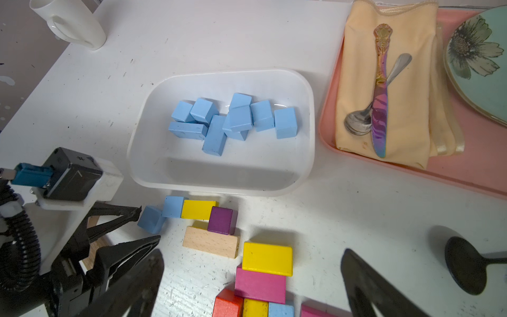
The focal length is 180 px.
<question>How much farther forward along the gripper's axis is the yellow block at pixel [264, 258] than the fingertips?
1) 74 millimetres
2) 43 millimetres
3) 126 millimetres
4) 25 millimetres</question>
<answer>1) 74 millimetres</answer>
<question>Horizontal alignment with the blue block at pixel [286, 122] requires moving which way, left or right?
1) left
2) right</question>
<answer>2) right</answer>
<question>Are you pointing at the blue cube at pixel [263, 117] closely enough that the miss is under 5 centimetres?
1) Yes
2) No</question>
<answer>1) Yes</answer>
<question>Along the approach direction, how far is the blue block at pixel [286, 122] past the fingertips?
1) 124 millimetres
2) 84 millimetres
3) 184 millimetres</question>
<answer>3) 184 millimetres</answer>
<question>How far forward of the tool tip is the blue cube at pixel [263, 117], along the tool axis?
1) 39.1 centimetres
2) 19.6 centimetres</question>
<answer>2) 19.6 centimetres</answer>
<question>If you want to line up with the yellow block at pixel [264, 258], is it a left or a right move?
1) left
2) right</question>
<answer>2) right</answer>
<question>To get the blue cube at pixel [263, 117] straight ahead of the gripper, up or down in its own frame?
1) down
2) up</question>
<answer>2) up</answer>
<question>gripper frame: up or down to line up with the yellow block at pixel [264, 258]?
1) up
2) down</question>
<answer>2) down</answer>
